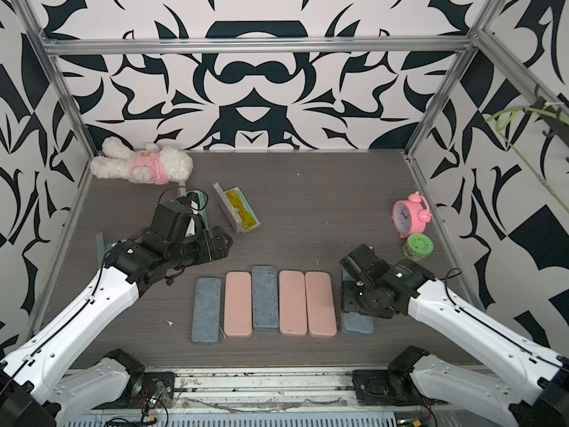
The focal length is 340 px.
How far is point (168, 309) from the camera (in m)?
0.866
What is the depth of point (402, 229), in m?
1.013
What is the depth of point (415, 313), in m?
0.543
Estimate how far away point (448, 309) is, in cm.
50.9
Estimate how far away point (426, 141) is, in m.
1.195
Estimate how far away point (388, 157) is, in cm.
126.4
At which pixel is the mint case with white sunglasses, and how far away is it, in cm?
(264, 278), 88.8 cm
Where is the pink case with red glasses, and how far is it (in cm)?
(237, 285), 87.7 cm
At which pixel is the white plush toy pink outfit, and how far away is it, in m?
(162, 165), 1.071 m
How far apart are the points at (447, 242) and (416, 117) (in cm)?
42.9
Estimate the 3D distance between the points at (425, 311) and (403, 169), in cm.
79.3
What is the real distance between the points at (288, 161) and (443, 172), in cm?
50.4
